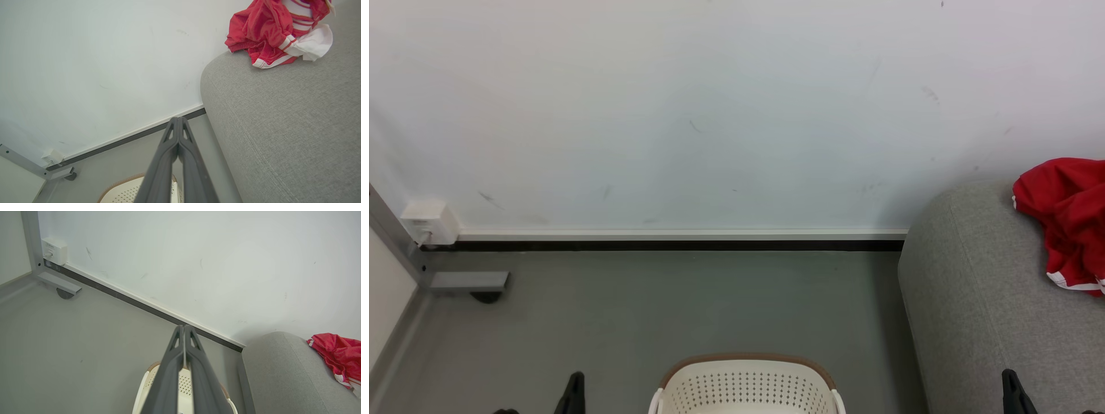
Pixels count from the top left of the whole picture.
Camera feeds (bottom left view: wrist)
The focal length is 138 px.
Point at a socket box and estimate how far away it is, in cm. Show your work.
Location: (53, 250)
Edges: (54, 238), (54, 263)
Apparent size = 263 - 238 = 25 px
True size: about 10.6 cm
Distance = focal length * true size / apparent size = 138 * 10.6 / 25 = 58.5 cm
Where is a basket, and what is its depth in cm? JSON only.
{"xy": [140, 391], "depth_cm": 33.2}
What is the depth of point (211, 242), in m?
0.543
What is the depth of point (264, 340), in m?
0.632
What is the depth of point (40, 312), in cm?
51.7
